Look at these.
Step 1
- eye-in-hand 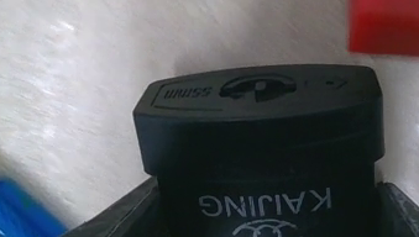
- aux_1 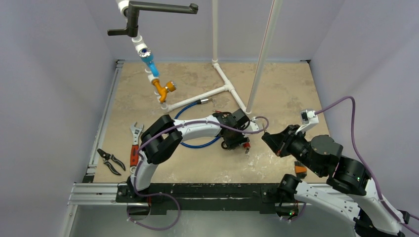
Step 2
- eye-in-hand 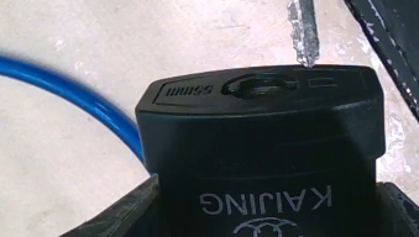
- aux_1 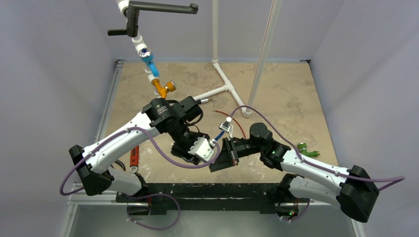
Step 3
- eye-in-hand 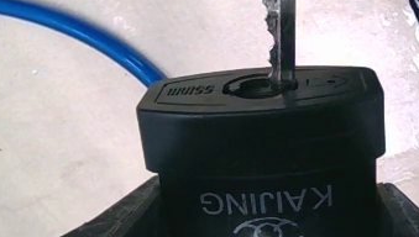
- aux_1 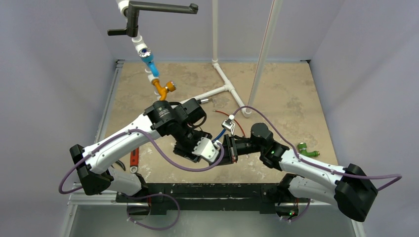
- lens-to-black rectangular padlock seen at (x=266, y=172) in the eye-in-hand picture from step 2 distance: 4.7 inches
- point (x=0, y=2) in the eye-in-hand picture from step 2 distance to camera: 14.2 inches
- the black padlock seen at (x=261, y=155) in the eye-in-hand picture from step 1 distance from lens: 4.6 inches
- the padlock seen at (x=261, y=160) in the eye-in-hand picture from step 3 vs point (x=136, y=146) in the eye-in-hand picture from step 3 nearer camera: the padlock seen at (x=261, y=160) in the eye-in-hand picture from step 3
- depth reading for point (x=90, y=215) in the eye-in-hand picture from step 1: 6.5 inches
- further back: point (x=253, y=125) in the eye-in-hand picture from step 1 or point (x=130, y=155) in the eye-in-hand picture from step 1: point (x=130, y=155) in the eye-in-hand picture from step 1
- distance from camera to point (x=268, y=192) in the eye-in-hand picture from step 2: 4.8 inches
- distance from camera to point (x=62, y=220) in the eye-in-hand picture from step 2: 15.8 inches
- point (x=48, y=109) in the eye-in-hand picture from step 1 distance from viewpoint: 6.0 inches
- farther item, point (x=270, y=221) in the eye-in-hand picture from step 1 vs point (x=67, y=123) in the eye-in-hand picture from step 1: point (x=67, y=123) in the eye-in-hand picture from step 1
